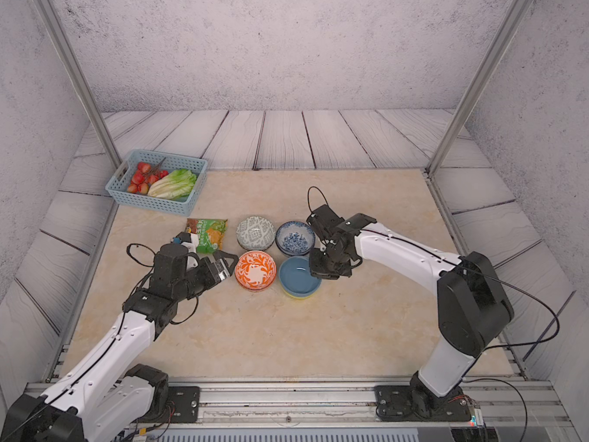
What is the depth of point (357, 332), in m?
0.855
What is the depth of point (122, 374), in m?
0.507
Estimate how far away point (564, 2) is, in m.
0.728
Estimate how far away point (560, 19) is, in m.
0.738
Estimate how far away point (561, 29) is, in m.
0.735
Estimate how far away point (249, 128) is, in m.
1.137
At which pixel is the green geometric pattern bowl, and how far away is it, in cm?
(255, 233), 102.0 cm
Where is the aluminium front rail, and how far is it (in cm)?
(289, 405), 75.7 cm
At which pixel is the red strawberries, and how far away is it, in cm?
(145, 175), 116.3 cm
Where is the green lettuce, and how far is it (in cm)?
(178, 185), 110.8 cm
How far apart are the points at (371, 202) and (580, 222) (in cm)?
53.7
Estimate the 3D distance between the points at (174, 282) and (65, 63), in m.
0.714
